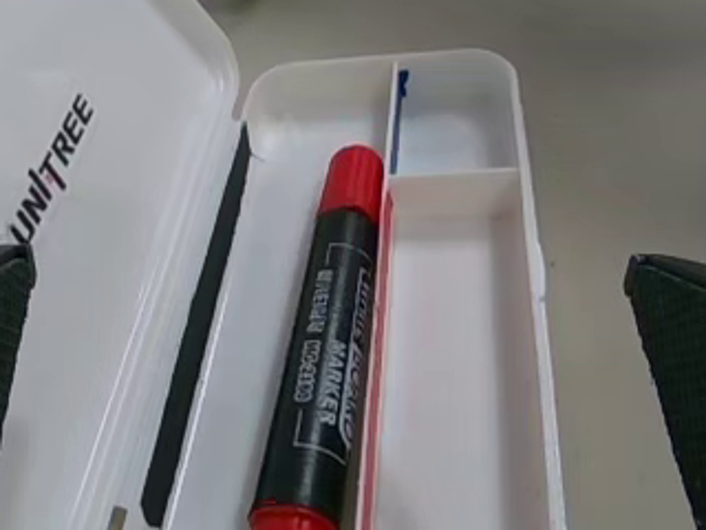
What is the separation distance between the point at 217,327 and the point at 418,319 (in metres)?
0.053

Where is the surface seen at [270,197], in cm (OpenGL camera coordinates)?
(-2.6, 2.1, -26.6)

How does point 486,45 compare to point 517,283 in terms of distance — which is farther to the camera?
point 486,45

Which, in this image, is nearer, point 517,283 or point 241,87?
point 517,283

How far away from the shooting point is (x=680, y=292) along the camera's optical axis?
0.095m

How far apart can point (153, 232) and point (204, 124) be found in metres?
0.047

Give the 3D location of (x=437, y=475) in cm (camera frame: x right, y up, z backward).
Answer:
(1.8, -4.6, -19.6)

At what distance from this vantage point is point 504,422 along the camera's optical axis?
0.665ft

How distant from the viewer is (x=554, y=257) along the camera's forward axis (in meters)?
0.234

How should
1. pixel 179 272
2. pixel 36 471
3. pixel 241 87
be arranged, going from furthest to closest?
pixel 241 87 → pixel 179 272 → pixel 36 471

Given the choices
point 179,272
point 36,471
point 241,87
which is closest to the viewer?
point 36,471

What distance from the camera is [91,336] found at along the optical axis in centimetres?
18.4

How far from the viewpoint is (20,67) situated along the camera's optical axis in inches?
7.31

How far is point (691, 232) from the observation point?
0.772ft

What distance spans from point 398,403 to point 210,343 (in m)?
0.052

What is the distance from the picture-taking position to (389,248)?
0.240 meters

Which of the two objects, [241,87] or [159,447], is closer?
[159,447]

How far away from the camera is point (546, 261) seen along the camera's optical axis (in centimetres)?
23.3

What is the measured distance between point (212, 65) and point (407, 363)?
106mm

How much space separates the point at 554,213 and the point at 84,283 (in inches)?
5.06

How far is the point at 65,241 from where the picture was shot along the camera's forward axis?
0.612 feet

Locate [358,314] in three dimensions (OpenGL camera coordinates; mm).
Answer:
(1, -12, -214)

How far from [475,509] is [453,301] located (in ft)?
0.186
